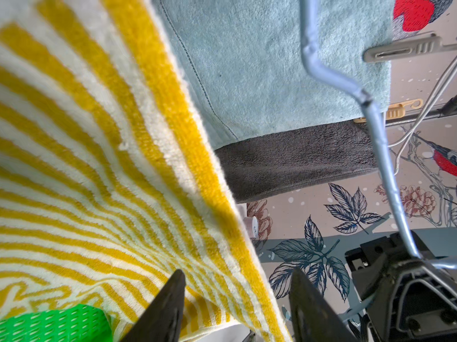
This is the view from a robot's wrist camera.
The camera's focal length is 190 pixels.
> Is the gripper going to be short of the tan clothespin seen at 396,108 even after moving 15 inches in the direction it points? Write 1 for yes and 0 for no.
0
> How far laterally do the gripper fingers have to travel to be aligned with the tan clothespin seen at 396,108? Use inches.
8 inches to the right
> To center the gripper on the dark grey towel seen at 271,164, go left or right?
Right
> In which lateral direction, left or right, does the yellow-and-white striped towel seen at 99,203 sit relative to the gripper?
Left
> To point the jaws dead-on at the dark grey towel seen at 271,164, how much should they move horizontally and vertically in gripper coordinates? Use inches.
2 inches to the right, 2 inches down
